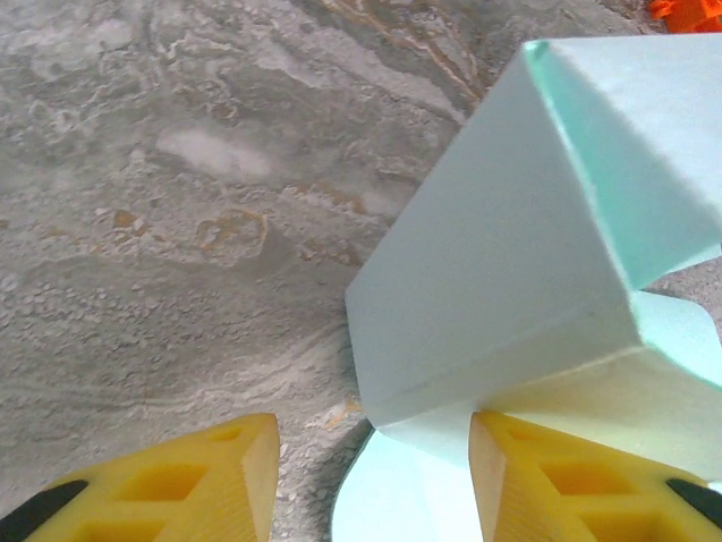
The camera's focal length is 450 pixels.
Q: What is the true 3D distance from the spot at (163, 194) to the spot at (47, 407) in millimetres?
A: 65
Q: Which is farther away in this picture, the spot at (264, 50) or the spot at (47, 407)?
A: spot at (264, 50)
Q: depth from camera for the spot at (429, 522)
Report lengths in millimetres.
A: 149
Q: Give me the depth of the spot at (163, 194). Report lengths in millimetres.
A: 132
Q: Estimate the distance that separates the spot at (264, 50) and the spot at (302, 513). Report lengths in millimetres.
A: 151
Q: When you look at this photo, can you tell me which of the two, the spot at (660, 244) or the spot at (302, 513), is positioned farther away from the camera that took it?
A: spot at (302, 513)
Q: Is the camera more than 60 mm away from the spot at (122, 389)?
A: Yes
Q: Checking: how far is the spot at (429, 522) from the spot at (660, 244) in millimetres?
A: 129
